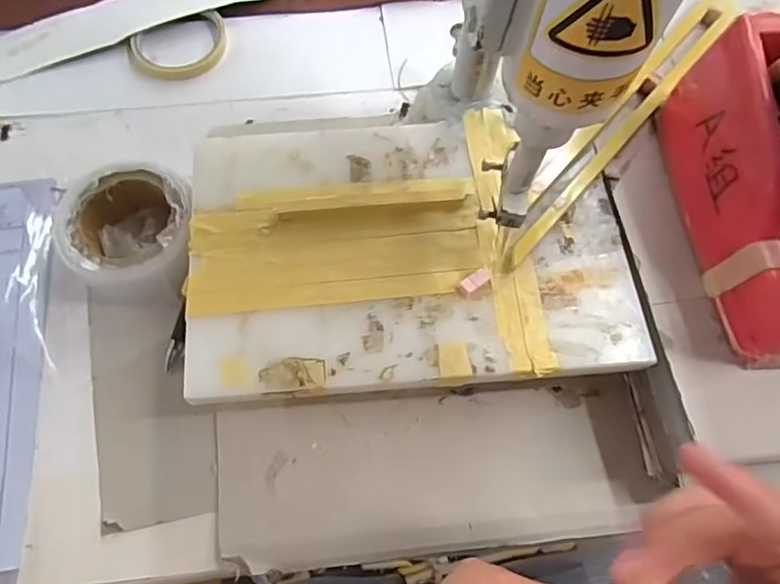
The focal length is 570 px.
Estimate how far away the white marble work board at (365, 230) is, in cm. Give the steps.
Edges: (186, 283), (624, 250)
Real size ≈ 30.2 cm
Size in the image = √((624 - 186)² + (283 - 250)²) = 439 px
Distance from the camera = focal length × real size / size in the image = 570 × 30.2 / 439 = 39.2 cm
